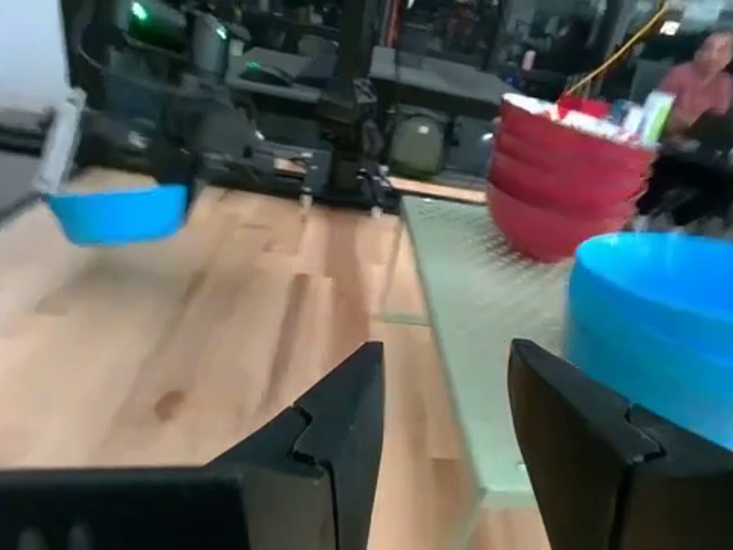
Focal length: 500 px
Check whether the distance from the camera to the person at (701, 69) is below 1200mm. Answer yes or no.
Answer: No.
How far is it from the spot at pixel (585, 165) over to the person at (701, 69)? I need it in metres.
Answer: 3.279m.
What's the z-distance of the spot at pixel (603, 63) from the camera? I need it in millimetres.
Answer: 2928mm.
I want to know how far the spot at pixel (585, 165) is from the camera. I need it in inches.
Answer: 12.0in.
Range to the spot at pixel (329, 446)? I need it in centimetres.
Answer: 6.2cm.
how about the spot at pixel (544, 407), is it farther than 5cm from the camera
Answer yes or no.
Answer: Yes.
